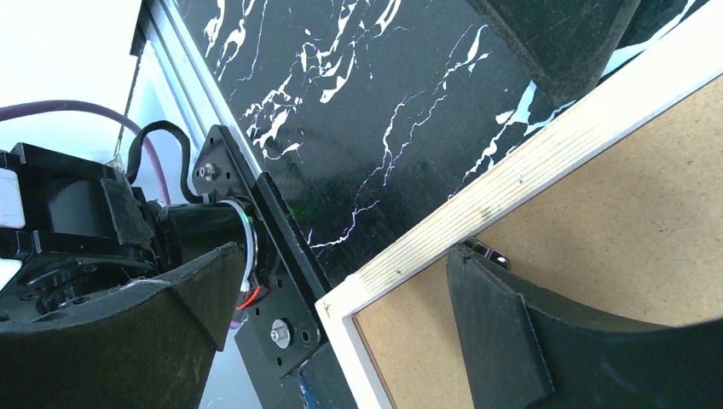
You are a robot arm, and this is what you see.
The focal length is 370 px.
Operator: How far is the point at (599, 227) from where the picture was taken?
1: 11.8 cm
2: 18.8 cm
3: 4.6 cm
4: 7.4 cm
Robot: 1
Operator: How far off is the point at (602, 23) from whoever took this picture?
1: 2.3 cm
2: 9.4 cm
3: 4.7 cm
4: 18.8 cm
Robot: 2
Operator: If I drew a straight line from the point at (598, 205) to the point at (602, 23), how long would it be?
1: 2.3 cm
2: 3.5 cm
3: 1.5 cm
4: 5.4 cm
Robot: 4
